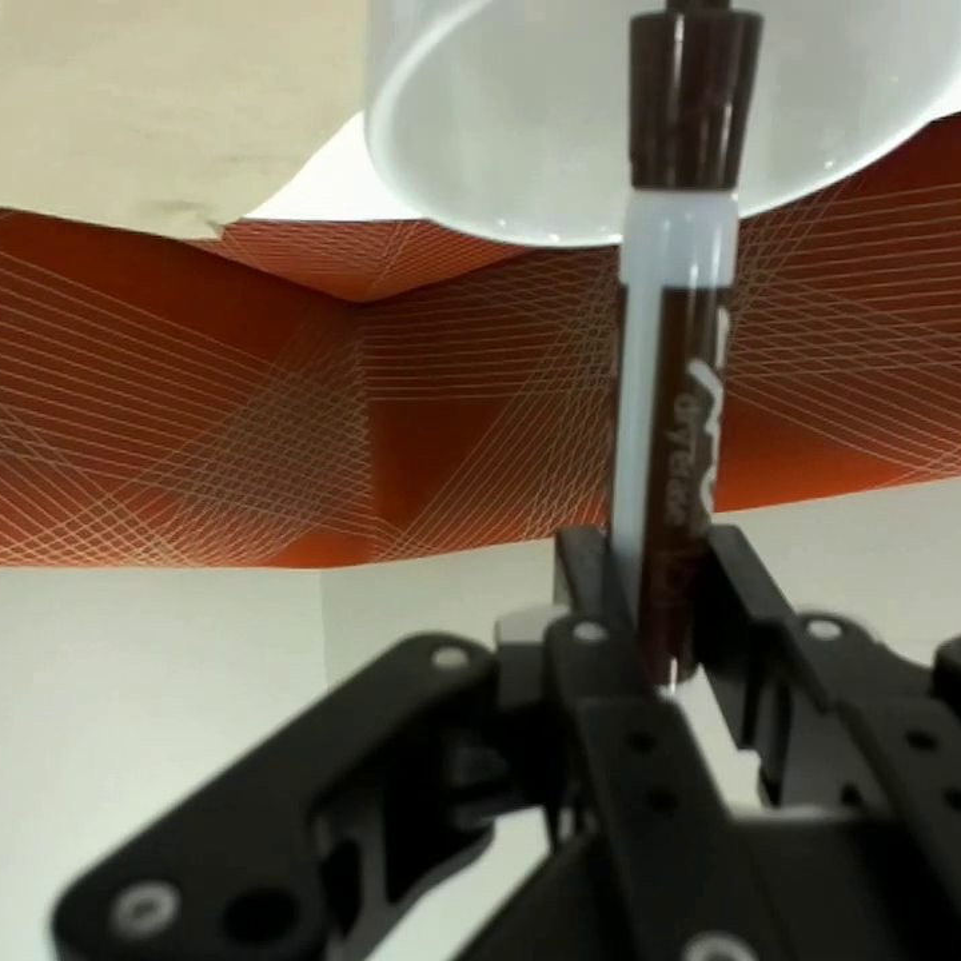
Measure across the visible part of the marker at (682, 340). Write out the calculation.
Real size: about 1.6 cm
Endpoints: (619, 334), (727, 345)
Size in the image = sqrt((727 - 619)^2 + (345 - 334)^2) = 109 px
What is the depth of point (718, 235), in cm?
13.7
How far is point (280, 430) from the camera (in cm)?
118.0
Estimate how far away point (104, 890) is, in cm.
8.4
